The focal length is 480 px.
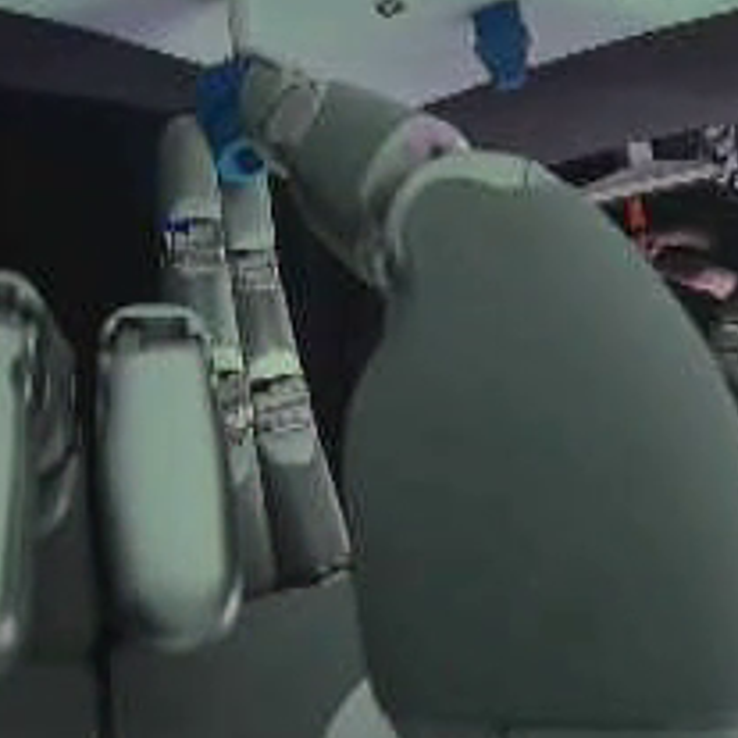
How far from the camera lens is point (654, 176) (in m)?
1.311

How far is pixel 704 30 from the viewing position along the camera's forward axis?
188 millimetres

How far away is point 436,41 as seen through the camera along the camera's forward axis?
0.569 feet

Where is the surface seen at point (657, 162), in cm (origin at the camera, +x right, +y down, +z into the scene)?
(91.8, -50.0, 129.5)

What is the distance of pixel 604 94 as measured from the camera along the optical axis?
0.959 ft

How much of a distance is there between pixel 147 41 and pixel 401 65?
111 millimetres

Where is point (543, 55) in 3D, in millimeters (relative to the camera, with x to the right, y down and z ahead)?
(87, -121, 204)

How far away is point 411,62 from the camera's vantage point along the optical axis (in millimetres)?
189

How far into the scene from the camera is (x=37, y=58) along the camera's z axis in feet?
0.350

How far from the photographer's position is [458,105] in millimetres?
269

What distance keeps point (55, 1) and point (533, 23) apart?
172 millimetres

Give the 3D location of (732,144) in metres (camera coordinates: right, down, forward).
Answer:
(1.159, -0.534, 1.192)

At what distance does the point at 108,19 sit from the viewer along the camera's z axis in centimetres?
10.4

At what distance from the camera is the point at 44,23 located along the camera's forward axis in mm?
95

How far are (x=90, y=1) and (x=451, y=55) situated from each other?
0.488ft
